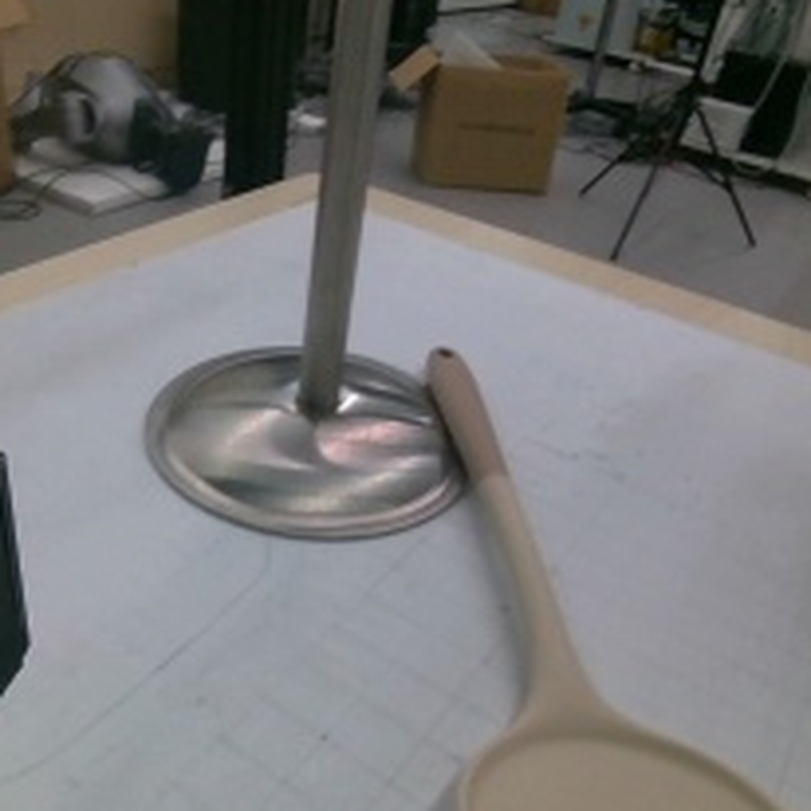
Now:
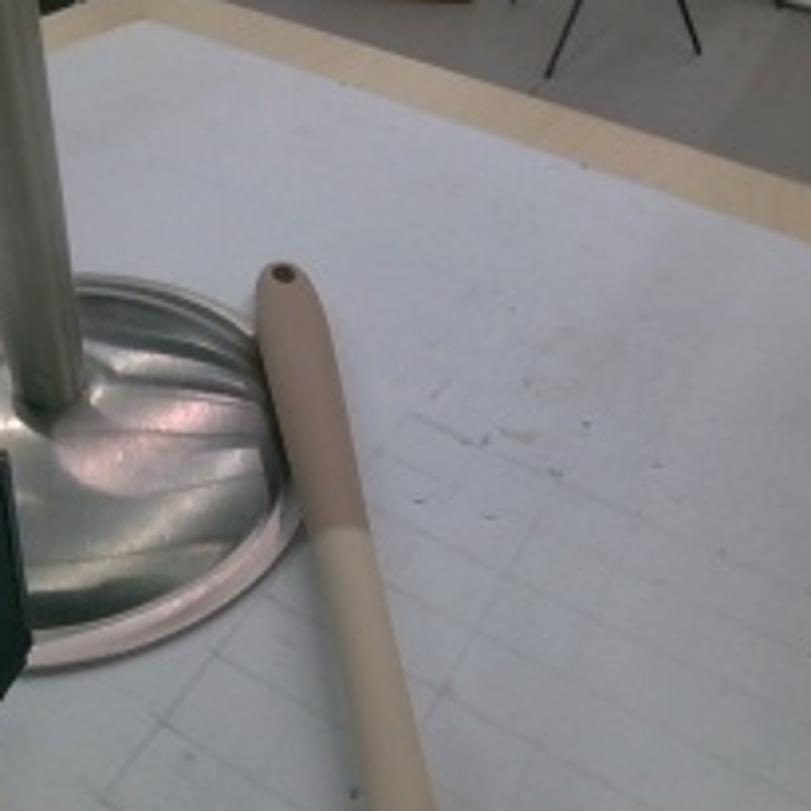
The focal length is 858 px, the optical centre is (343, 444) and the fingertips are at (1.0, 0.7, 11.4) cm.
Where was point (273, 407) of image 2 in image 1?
[439, 428]
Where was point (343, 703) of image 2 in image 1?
[496, 570]
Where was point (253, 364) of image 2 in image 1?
[428, 401]
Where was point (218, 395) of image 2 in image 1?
[403, 423]
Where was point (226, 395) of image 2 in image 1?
[408, 423]
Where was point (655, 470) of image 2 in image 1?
[686, 481]
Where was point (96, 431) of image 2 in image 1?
[333, 433]
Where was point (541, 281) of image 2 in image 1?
[612, 373]
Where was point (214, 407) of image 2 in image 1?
[400, 429]
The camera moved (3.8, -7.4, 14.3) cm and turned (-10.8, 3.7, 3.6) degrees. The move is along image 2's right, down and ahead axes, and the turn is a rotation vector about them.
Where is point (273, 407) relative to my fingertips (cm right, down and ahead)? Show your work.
Match in image 1: (439, 428)
Lens distortion: small
With the camera's turn undone = (439, 428) rotated by (10.8, -3.7, -3.6) degrees = (378, 260)
Disparity in y = 260 − 407 = -147 px
Pixels from centre = 260 − 444 = -184 px
Depth = (focal length × move down − pixels from centre × move ahead) / disparity = (858 × (-7.4) − (-184) × 14.3) / (-147) = (-6349.2 − (-2631.2)) / (-147) = -3718 / (-147) = 25.3 cm
Right of the camera = (x − centre x) × depth / focal length = (273 − 343) × 25.3 / 858 = -2.1 cm
Down from the camera = (y − centre y) × depth / focal length = (407 − 444) × 25.3 / 858 = -1.1 cm
Offset = (right, down, depth) − fingertips = (-2.1, -1.1, 25.3) − (1.0, 0.7, 11.4) = (-3.1, -1.8, 13.9) cm
If I closed now, would that point be between the fingertips? no
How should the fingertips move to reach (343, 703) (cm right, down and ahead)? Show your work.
Match in image 1: (496, 570)
Lens distortion: small
With the camera's turn undone = (496, 570) rotated by (10.8, -3.7, -3.6) degrees = (441, 399)
Disparity in y = 399 − 703 = -304 px
Pixels from centre = 399 − 444 = -45 px
Depth = (focal length × move down − pixels from centre × move ahead) / disparity = (858 × (-7.4) − (-45) × 14.3) / (-304) = (-6349.2 − (-643.5)) / (-304) = -5705.7 / (-304) = 18.8 cm
Right of the camera = (x − centre x) × depth / focal length = (343 − 343) × 18.8 / 858 = 0.0 cm
Down from the camera = (y − centre y) × depth / focal length = (703 − 444) × 18.8 / 858 = 5.7 cm
Offset = (right, down, depth) − fingertips = (0.0, 5.7, 18.8) − (1.0, 0.7, 11.4) = (-1.0, 5.0, 7.4) cm
If I closed now, would that point be between the fingertips? no
